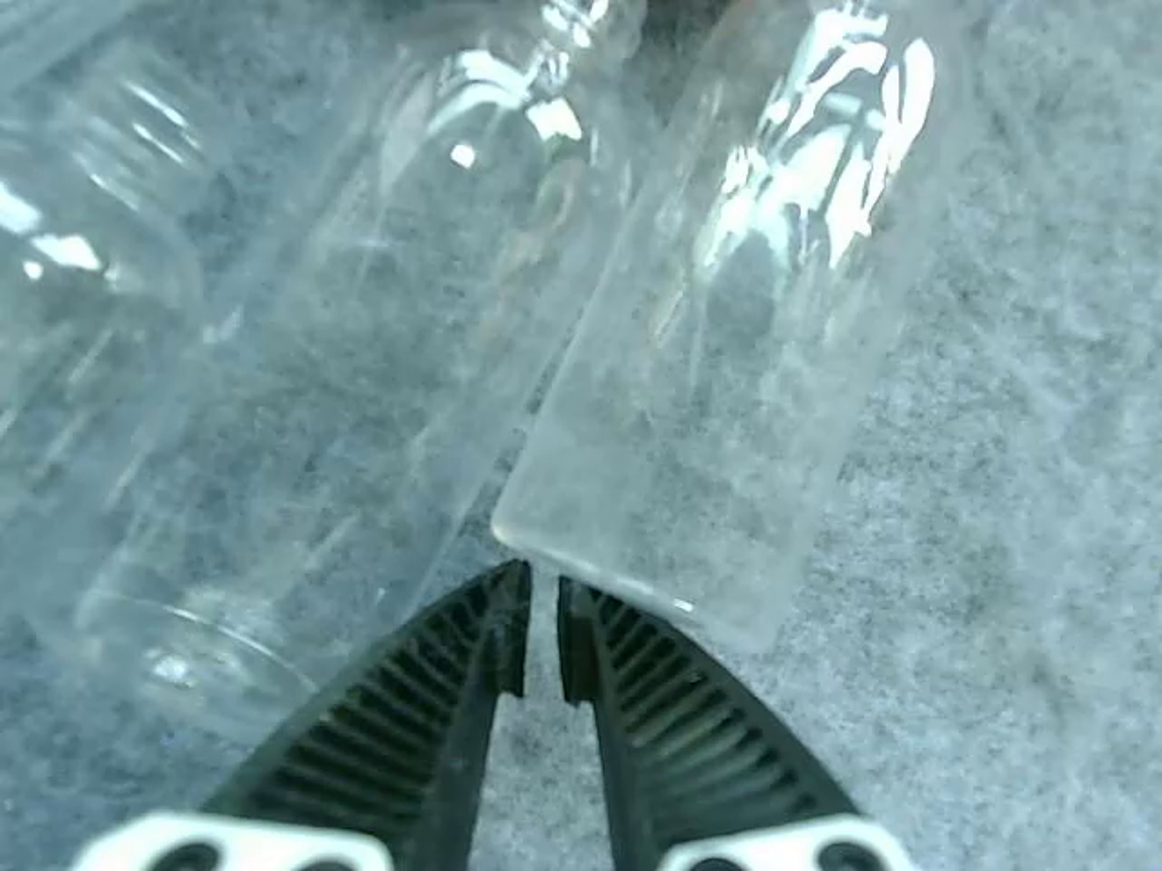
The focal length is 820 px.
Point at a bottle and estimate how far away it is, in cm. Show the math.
Position in the image: (676, 470)
Edges: (621, 237), (886, 347)
Apparent size = √((886 − 621)² + (347 − 237)²) = 287 px
Actual size ≈ 5.0 cm
Distance = focal length × actual size / apparent size = 820 × 5.0 / 287 = 14.3 cm
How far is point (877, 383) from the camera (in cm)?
14.3
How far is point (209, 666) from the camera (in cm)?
12.1
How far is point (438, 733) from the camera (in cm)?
9.1
